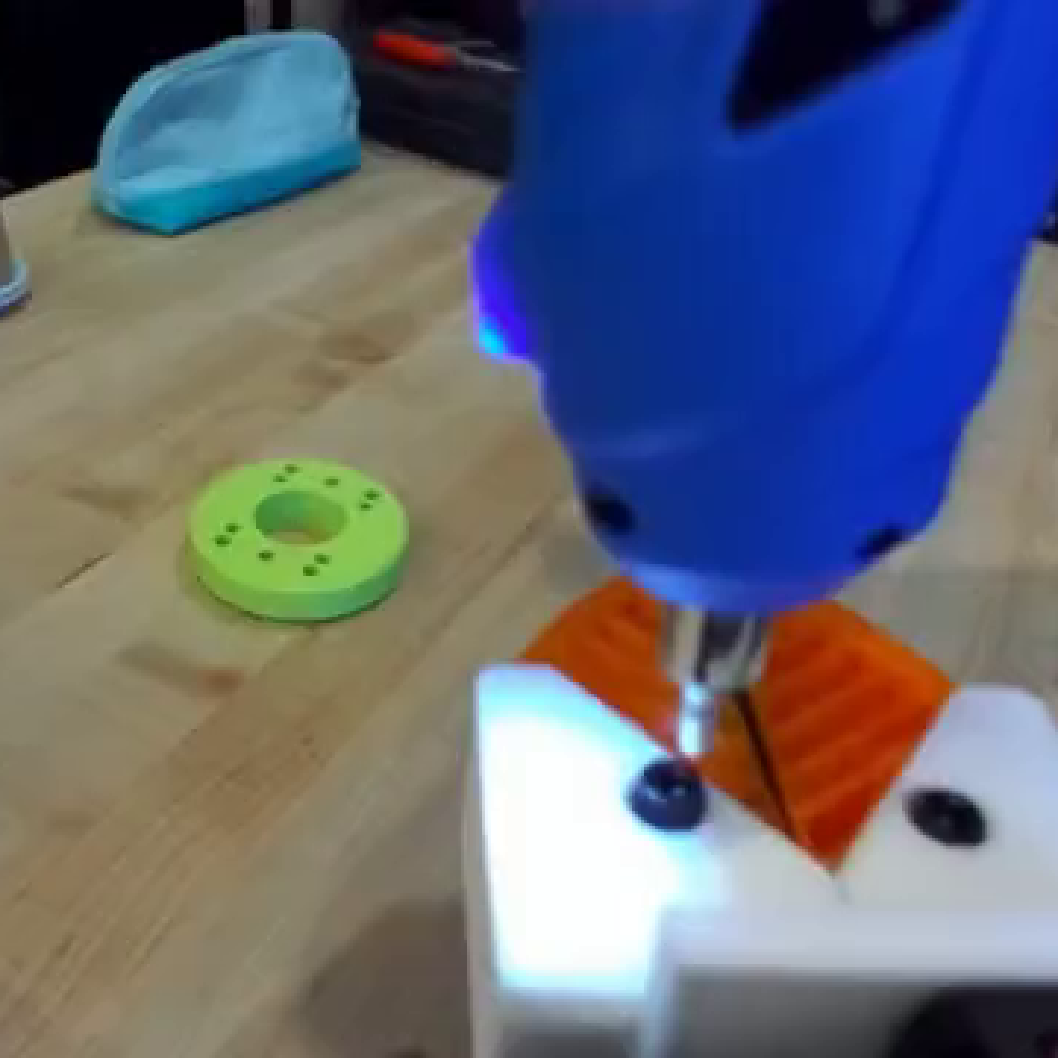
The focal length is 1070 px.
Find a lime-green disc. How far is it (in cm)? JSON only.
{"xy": [298, 524], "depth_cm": 45.4}
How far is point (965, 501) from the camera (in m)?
0.53
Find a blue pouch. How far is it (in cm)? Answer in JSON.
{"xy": [233, 130], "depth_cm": 70.7}
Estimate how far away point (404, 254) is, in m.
0.70
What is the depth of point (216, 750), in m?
0.36
